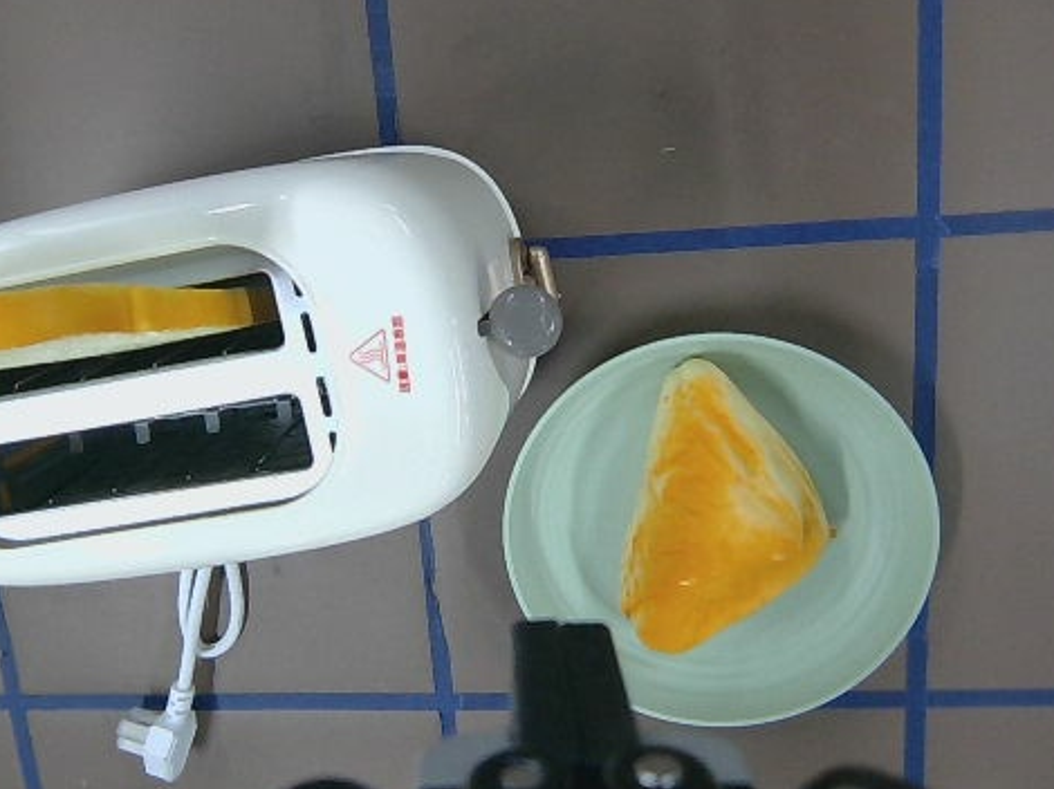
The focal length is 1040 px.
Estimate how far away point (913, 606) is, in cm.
47.9
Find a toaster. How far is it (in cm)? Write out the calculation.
Position in the image: (330, 422)
Endpoints: (177, 184), (246, 559)
Size in the image = sqrt((246 - 177)**2 + (559 - 184)**2) = 381 px
Actual size ~ 12.8 cm
Depth = focal length * actual size / size in the image = 1040 * 12.8 / 381 = 34.9 cm
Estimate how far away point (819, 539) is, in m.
0.467
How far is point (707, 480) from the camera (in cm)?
45.6
